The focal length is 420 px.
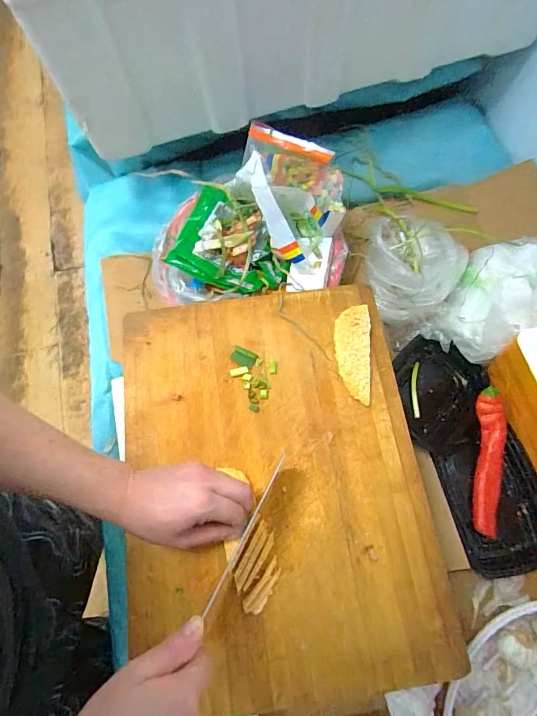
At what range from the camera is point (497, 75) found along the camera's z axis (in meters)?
0.76

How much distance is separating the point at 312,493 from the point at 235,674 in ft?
0.62

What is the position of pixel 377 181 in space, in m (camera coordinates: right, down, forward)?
(0.203, -0.327, 0.774)

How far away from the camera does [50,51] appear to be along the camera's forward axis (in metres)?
0.53

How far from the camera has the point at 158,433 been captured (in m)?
0.51

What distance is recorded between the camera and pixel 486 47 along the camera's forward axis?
0.70 meters

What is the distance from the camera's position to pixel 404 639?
42.6 centimetres

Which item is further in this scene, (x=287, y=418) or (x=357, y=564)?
(x=287, y=418)

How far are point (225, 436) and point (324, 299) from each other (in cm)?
22.5

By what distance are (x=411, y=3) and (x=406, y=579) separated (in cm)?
77.7

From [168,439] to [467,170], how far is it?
0.74 metres

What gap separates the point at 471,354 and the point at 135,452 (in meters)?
0.51

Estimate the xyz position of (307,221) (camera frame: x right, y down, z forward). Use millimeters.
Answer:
(61, -212, 649)

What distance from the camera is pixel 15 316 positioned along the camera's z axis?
1582 mm

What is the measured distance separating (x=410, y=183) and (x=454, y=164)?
0.280 ft

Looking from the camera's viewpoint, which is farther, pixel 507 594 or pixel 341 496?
pixel 507 594

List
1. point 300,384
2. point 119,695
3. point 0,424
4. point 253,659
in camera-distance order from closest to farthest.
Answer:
point 119,695, point 0,424, point 253,659, point 300,384

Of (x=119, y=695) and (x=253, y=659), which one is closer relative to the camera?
(x=119, y=695)

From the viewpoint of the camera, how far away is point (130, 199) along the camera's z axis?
0.83 meters

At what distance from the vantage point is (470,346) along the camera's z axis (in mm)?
646

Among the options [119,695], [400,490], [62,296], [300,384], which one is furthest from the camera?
[62,296]

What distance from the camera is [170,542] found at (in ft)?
1.34

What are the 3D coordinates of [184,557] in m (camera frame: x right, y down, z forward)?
(-0.092, 0.220, 0.461)
